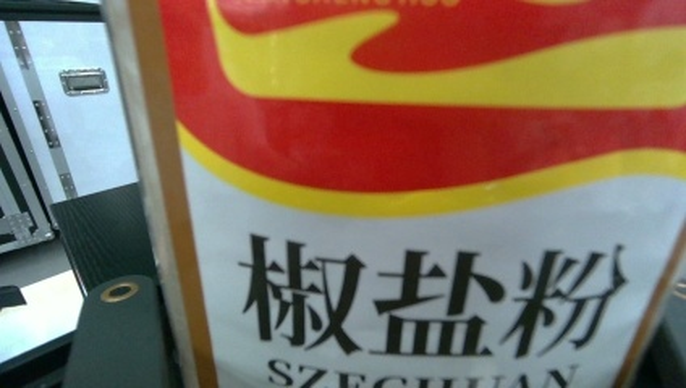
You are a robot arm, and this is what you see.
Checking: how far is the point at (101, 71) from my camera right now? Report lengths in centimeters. Roughly 153.0 cm.
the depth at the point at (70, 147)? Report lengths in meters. Its depth is about 1.539 m.
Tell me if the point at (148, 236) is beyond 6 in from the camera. Yes
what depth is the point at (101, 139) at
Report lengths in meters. Roughly 1.604 m from the viewpoint.
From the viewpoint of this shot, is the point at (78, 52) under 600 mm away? No
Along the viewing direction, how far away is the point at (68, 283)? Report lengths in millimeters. I'd estimate 516 mm.
